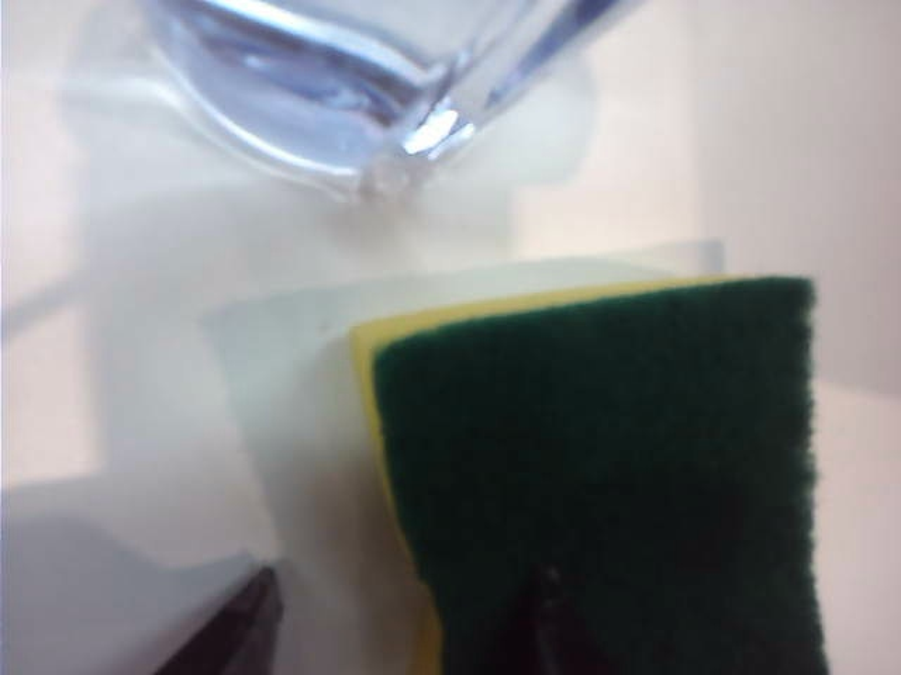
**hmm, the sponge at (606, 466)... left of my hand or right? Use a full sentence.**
To bring the tool in line with the sponge at (606, 466), nudge it right.

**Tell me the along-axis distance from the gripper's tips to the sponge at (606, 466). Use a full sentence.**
The forward distance from the fingertips along the gripper's axis to the sponge at (606, 466) is 0.4 inches.

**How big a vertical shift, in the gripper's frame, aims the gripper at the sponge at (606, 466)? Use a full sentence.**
Seen from the wrist camera, the sponge at (606, 466) sits off the gripper axis vertically, at 0.6 inches up.

